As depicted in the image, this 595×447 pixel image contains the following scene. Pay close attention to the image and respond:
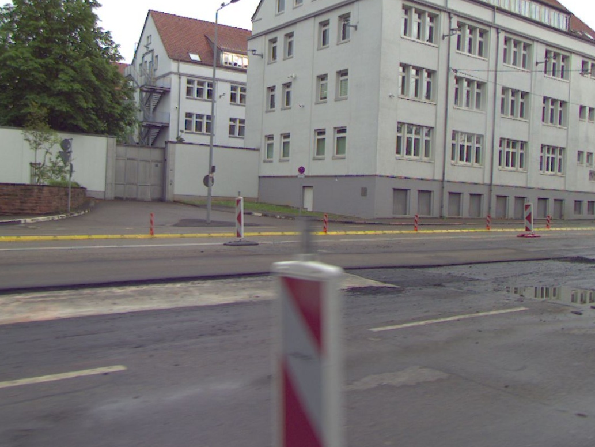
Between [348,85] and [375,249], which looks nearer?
[375,249]

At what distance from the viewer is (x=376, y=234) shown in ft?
62.7

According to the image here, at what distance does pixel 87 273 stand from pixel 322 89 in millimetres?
34334

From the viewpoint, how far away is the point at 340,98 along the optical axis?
128 ft

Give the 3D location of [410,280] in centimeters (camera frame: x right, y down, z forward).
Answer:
(190, 94, 1030)

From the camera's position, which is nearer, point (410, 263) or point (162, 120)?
point (410, 263)

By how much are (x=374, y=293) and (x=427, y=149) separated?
33252mm

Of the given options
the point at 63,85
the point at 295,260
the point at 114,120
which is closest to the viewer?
the point at 295,260

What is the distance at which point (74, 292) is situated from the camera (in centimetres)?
785

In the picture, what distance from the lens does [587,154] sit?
54720mm

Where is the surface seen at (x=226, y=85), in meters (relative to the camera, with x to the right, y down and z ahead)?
(-8.32, -15.49, 65.16)

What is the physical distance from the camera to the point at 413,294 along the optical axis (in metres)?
8.85

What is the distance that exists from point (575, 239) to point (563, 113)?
35395 mm

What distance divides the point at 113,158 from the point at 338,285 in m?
33.6

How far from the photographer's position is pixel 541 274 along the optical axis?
38.5 ft

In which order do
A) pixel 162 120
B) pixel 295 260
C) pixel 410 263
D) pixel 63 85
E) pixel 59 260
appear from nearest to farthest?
pixel 59 260, pixel 295 260, pixel 410 263, pixel 63 85, pixel 162 120

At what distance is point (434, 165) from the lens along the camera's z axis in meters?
41.0

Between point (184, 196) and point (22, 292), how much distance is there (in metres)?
34.1

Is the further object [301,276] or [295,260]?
[295,260]

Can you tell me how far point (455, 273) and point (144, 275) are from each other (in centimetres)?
592

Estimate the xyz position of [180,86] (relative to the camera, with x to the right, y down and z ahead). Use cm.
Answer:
(-1306, -1463, 6159)

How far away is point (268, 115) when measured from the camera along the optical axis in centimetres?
4514

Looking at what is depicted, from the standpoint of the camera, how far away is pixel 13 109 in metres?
35.3
